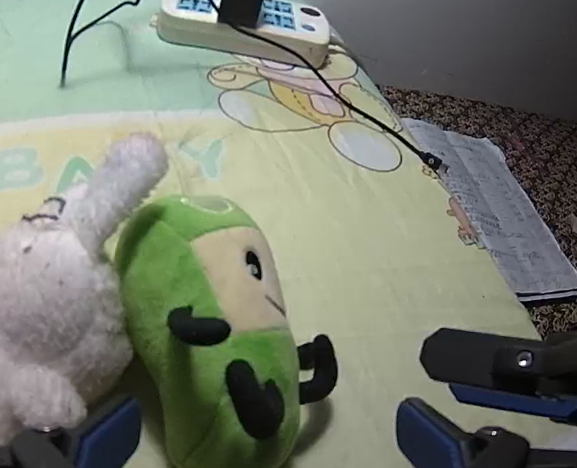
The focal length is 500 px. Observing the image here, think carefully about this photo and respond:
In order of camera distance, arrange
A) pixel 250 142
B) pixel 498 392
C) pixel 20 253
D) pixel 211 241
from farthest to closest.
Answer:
1. pixel 250 142
2. pixel 211 241
3. pixel 20 253
4. pixel 498 392

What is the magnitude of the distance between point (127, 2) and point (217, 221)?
394 mm

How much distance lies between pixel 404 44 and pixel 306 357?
0.632m

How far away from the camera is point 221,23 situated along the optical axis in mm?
425

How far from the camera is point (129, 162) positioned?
0.624 feet

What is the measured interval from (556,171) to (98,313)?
86.5cm

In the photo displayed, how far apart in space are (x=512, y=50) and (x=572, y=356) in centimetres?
85.9

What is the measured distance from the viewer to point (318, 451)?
225 mm

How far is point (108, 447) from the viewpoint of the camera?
102 millimetres

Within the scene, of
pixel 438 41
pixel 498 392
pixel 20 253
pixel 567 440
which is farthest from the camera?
pixel 438 41

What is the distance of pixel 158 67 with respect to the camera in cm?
40.4

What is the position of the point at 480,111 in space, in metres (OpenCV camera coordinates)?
(0.354, -0.233, 0.850)

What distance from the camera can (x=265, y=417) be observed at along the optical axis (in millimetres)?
151

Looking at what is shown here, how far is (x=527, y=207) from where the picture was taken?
66.0cm

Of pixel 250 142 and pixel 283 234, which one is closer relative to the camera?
pixel 283 234

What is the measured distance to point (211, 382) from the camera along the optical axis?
0.566 feet

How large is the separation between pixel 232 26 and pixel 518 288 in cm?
41.3

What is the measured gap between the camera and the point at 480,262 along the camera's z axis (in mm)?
358

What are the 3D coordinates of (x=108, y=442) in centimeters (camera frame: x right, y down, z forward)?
(-4.3, 4.8, 10.3)

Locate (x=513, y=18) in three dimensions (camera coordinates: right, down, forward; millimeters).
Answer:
(390, -383, 741)

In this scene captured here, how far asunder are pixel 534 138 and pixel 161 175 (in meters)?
0.870

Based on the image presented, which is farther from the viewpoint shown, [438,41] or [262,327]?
[438,41]

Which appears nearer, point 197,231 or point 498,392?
point 498,392
